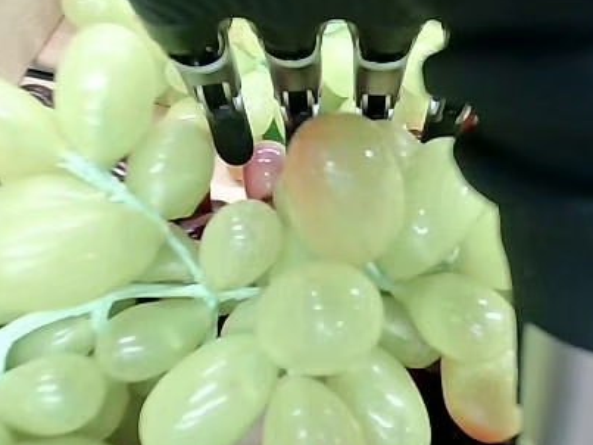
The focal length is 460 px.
Question: Who is nearer to the camera, the spot at pixel [164, 30] or the spot at pixel [217, 289]?
a: the spot at pixel [217, 289]
b: the spot at pixel [164, 30]
Answer: b: the spot at pixel [164, 30]

Question: Who is nearer to the camera, the spot at pixel [247, 156] or the spot at pixel [296, 44]?
a: the spot at pixel [296, 44]
b: the spot at pixel [247, 156]
Answer: a: the spot at pixel [296, 44]

Question: quick q: the spot at pixel [41, 207] under 0.06 metres from the cam?
a: No
b: Yes
Answer: a: No

Question: What's the camera depth reading for the spot at pixel [137, 61]?
a: 0.073 metres
b: 0.016 metres
c: 0.034 metres
d: 0.155 metres
Answer: d: 0.155 metres

Question: Camera-to-spot at pixel [105, 239] range?
a: 0.073 metres
b: 0.265 metres
c: 0.139 metres
Answer: c: 0.139 metres

Question: How long would a straight line from the spot at pixel [217, 289] to the spot at pixel [296, 44] be?
a: 0.141 metres
b: 0.077 metres
Answer: b: 0.077 metres

Question: What is the distance between the spot at pixel [41, 207] and the spot at pixel [247, 156], measured point to point?
a: 0.030 metres
b: 0.059 metres
Answer: b: 0.059 metres

